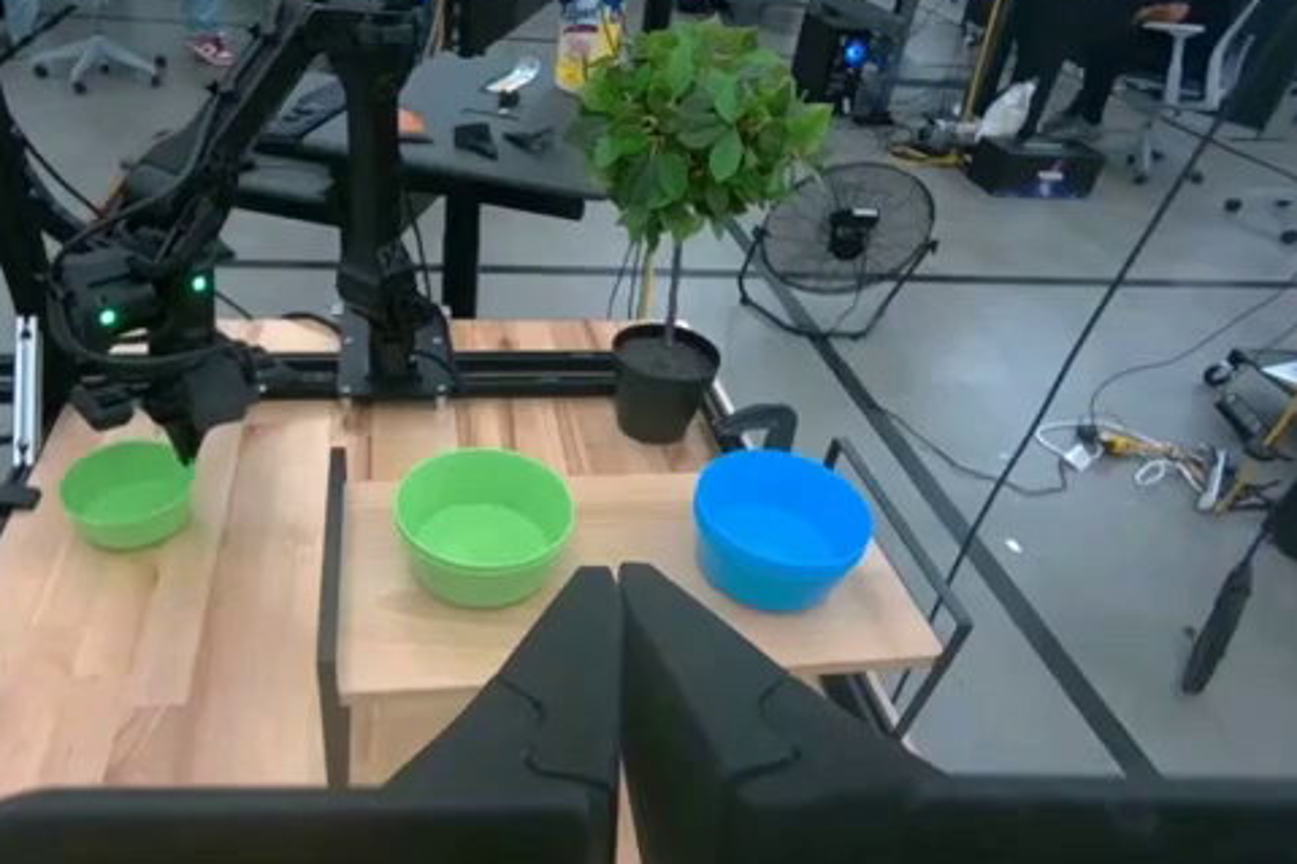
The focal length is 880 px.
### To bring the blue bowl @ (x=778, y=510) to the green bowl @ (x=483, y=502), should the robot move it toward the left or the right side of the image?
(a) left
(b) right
a

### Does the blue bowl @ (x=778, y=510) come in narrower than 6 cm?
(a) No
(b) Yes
a

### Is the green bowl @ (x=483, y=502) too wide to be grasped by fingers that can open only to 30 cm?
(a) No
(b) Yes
a

